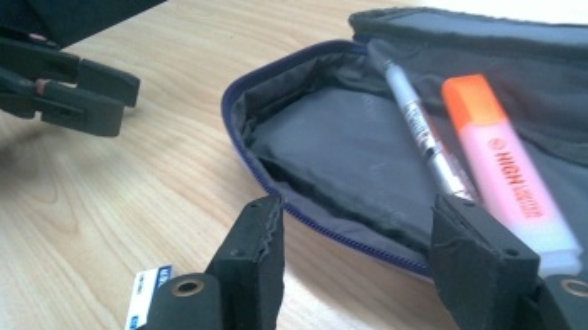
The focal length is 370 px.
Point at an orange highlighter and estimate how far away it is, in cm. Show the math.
Position in the image: (518, 199)
Edges: (480, 194), (531, 165)
Apparent size = √((531 - 480)² + (194 - 165)²) = 59 px
Physical size ≈ 2.5 cm
Depth = focal length · physical size / apparent size = 370 · 2.5 / 59 = 15.7 cm
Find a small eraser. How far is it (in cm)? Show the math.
Position in the image: (150, 278)
Edges: (124, 328), (158, 268)
Apparent size = √((158 - 124)² + (328 - 268)²) = 69 px
Physical size ≈ 3.0 cm
Depth = focal length · physical size / apparent size = 370 · 3.0 / 69 = 16.1 cm
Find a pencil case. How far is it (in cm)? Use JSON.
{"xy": [587, 81], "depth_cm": 18.0}
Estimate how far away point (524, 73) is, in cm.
20.0
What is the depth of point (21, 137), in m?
0.293
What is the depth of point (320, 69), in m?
0.250
